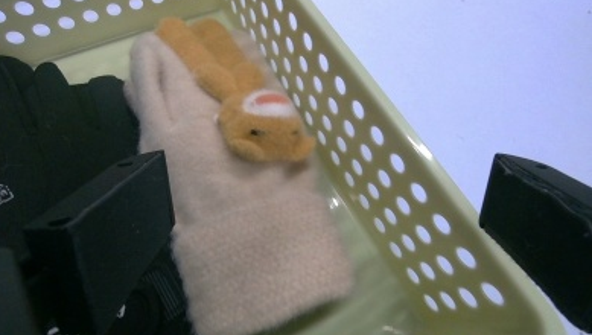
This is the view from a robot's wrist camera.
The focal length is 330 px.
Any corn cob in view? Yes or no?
No.

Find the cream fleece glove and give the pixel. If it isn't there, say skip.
(242, 242)

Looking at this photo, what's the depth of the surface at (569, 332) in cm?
18.1 cm.

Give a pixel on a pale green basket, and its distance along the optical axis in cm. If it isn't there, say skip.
(408, 197), 14.0 cm

